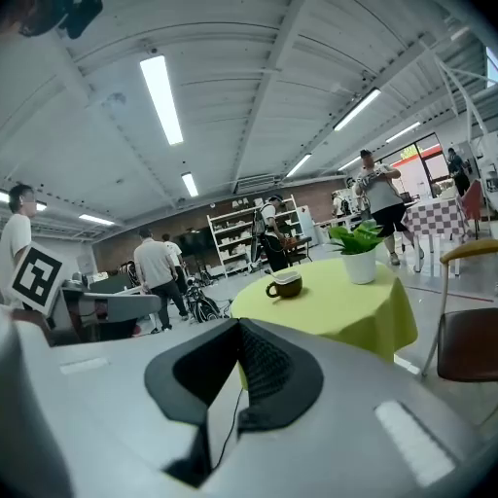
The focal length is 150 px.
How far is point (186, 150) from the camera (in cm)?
228.1
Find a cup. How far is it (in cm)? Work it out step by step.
Pixel: (288, 284)
Endpoints: (269, 284), (302, 284)
Size in pixels = 302 - 269 = 33 px
Real size ~ 10.2 cm
Depth = focal length * real size / size in pixels = 150 * 10.2 / 33 = 46.4 cm
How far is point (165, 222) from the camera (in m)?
4.410
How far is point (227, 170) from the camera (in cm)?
356.0
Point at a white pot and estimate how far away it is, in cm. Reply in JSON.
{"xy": [359, 265], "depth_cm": 33.3}
